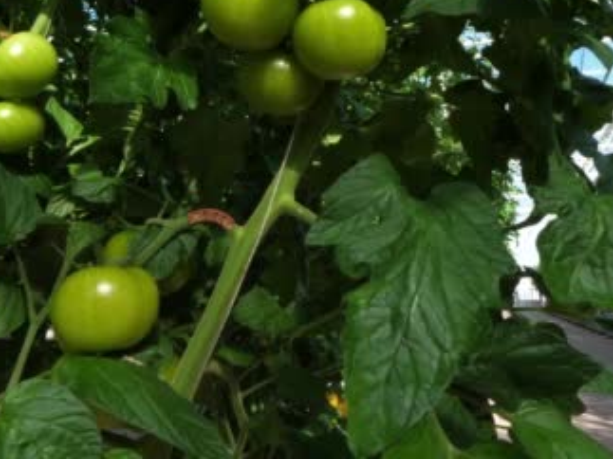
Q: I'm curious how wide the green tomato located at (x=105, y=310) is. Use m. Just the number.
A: 0.070
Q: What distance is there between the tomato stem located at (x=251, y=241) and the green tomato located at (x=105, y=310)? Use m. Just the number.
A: 0.100
